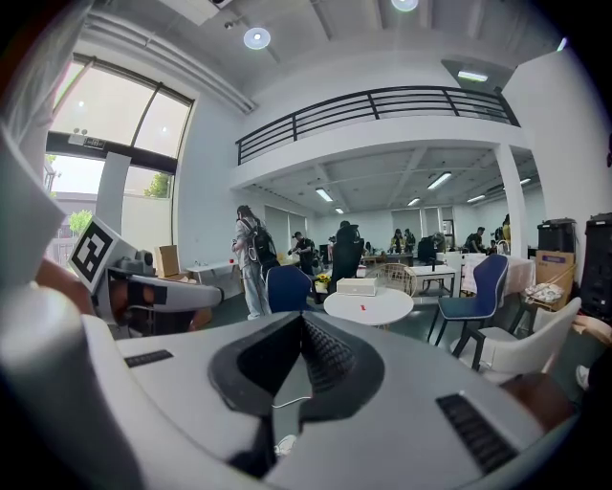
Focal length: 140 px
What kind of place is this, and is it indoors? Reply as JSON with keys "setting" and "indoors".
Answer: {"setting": "large open workspace or event room", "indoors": true}
Which is nearer to us in this shot, the box at column 356, row 285 or the point at column 362, row 307?
Answer: the point at column 362, row 307
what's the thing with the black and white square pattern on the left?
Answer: a fiducial marker tag
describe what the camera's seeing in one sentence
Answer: A fisheye view over a gripper's dark jaws into a big white room with a railed mezzanine, tables, chairs and several people standing around.
